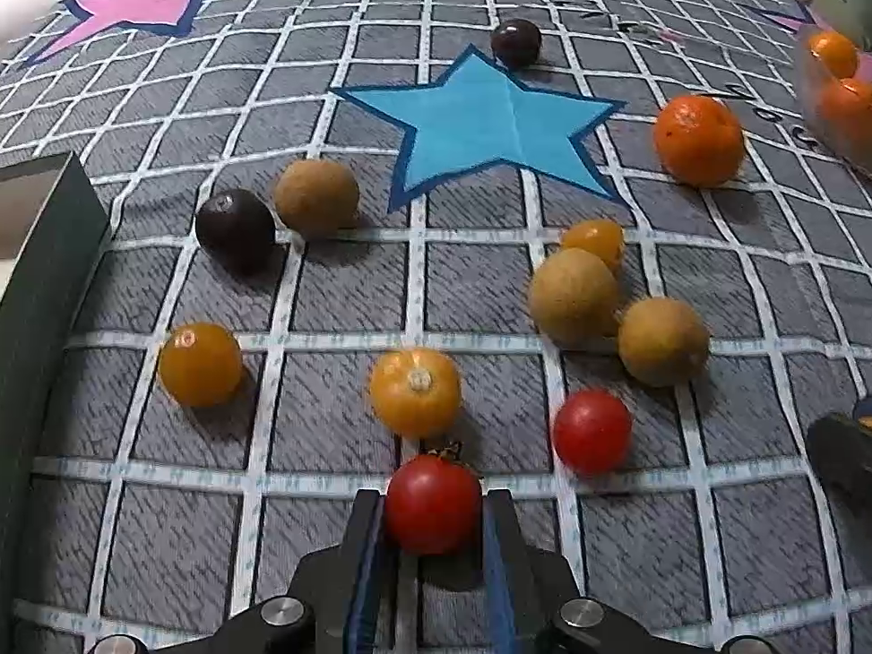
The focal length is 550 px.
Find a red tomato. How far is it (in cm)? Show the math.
Pixel: (433, 503)
Opposite edges: (433, 454), (433, 555)
Size in pixels = 555 - 454 = 101 px
Physical size ≈ 2.2 cm
Distance = focal length * physical size / size in pixels = 550 * 2.2 / 101 = 12.0 cm
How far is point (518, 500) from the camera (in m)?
0.132
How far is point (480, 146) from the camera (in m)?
0.205
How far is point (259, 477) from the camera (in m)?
0.133
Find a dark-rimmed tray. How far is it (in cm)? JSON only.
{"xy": [8, 363], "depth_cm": 12.1}
